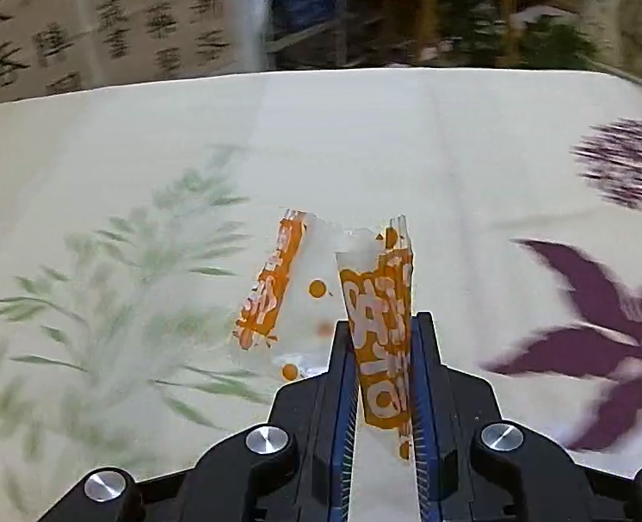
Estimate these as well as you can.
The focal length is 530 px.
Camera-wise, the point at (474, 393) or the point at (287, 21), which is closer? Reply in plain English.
The nearer one is the point at (474, 393).

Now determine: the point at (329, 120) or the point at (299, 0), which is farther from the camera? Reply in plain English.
I think the point at (299, 0).

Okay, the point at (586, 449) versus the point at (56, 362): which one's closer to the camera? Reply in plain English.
Looks like the point at (586, 449).

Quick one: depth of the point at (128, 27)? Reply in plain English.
Maybe 84.6cm.

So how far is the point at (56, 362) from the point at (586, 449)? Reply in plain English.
I'd say 22.2cm.

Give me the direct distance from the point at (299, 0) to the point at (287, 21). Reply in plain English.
Estimated: 6.5cm.

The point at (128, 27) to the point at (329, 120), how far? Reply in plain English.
It's about 69.3cm.

